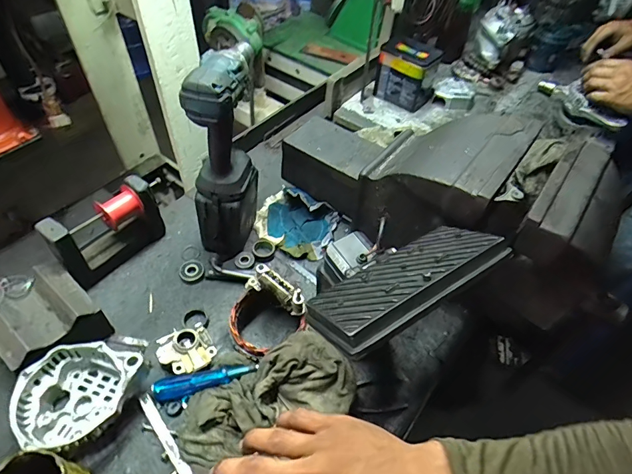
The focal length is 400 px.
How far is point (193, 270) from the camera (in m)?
0.675
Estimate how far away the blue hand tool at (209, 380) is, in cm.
54.4
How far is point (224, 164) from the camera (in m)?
0.587
